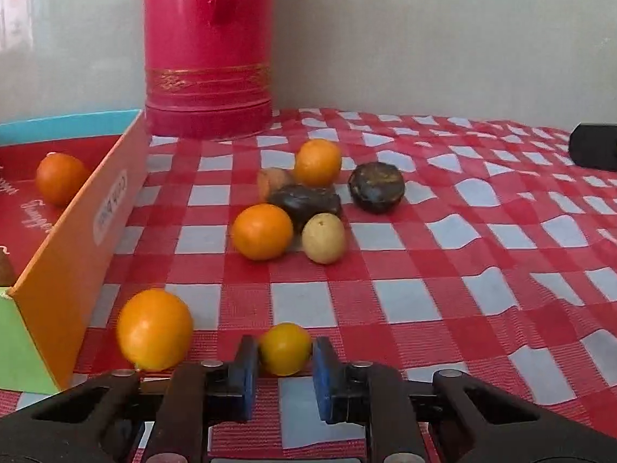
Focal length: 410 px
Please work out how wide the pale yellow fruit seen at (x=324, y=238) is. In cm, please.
Around 2.6 centimeters, I'd say.
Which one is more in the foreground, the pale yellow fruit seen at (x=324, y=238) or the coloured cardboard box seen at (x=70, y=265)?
The coloured cardboard box, I think.
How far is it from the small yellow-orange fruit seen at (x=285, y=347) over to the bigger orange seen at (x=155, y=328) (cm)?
Around 5.2 centimeters.
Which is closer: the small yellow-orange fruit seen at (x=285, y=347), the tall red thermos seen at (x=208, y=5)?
Pretty sure it's the small yellow-orange fruit.
